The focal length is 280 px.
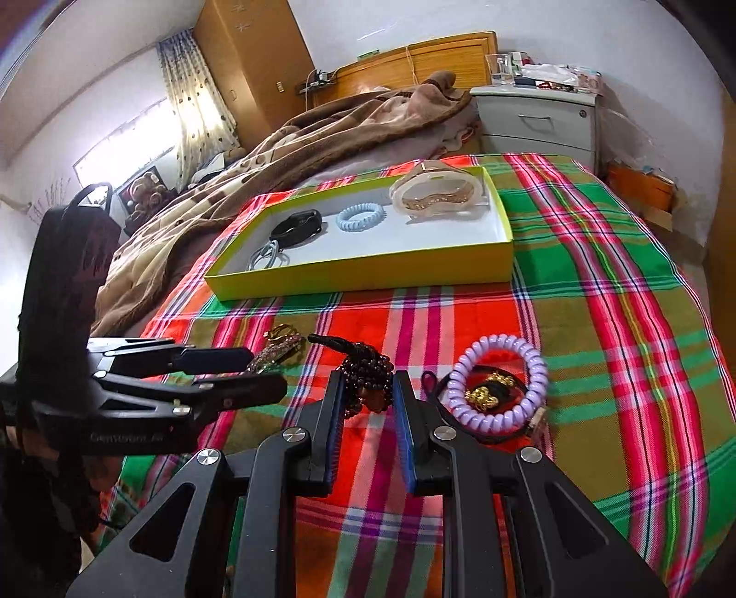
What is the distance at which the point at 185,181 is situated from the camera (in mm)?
1855

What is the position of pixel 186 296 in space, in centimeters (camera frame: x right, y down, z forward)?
(-22.9, -1.6, 31.1)

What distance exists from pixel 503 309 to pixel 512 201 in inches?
6.08

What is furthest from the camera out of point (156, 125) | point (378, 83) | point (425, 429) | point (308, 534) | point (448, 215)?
point (156, 125)

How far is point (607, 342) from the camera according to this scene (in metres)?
0.120

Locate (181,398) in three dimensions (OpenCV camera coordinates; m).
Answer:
(-0.082, 0.040, 0.102)

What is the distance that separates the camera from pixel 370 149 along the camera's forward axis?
0.601m

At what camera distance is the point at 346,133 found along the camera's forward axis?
63.4cm

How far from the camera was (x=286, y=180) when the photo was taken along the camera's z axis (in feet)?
1.872

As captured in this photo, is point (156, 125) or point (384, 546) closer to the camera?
point (384, 546)

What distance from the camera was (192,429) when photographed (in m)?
0.089

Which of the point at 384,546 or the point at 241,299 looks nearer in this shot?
the point at 384,546

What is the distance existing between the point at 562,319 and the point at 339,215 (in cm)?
24.6

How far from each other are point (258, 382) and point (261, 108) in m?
2.111

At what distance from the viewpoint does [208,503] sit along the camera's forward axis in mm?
45

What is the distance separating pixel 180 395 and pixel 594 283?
25.2cm

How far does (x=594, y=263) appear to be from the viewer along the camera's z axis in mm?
159

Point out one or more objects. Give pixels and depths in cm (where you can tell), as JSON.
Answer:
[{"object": "dark bead bracelet", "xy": [368, 373]}, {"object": "grey nightstand", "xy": [537, 120], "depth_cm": 56.6}, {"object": "brown blanket", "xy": [276, 152], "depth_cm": 98.2}, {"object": "purple coil tie", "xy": [498, 382]}, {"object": "yellow-green box", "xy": [368, 272], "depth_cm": 19.7}]
